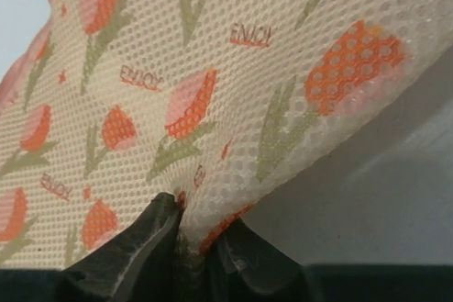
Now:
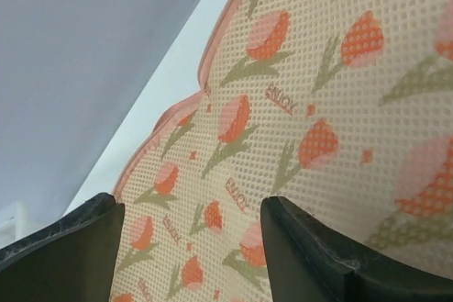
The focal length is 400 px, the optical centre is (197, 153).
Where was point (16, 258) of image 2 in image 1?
on the gripper
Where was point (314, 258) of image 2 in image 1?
on the gripper
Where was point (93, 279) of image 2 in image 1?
on the gripper
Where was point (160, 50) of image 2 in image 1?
out of view
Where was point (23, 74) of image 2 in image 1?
out of view
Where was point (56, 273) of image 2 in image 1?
on the gripper
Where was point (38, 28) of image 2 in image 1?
out of view
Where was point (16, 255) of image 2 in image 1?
on the gripper
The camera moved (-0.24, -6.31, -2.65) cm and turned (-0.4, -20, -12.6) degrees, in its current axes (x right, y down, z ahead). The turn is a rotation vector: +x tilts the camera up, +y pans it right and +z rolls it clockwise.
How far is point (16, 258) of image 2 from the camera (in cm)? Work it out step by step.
Match in image 1: it moves with the camera, so can't triangulate
Depth ≈ 8.5 cm
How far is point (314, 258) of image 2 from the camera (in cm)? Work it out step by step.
Match in image 1: it moves with the camera, so can't triangulate
Depth ≈ 8.9 cm
